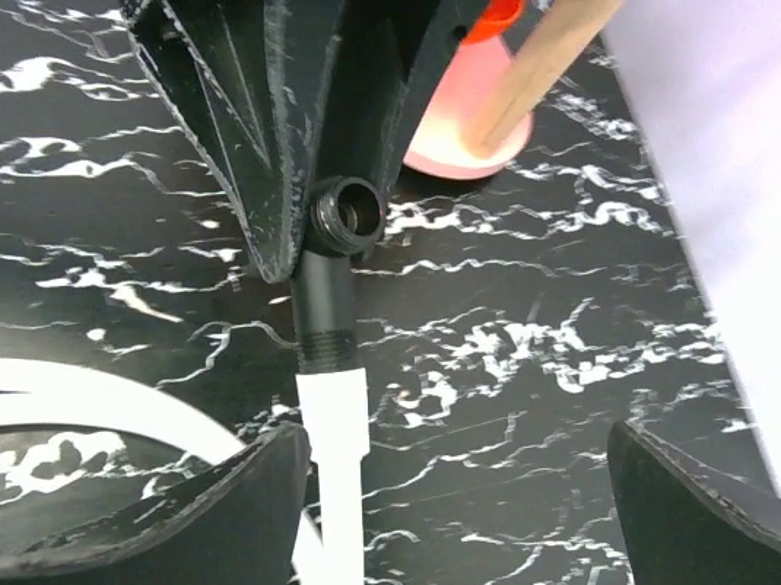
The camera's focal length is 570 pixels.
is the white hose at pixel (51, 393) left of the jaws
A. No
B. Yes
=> B
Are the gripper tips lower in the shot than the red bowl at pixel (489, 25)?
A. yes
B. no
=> A
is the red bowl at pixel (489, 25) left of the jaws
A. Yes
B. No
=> B
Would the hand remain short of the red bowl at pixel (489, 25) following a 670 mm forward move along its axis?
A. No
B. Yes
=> A
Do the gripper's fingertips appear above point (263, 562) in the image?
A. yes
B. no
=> A
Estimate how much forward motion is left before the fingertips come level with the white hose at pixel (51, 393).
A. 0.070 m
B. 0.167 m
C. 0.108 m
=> A
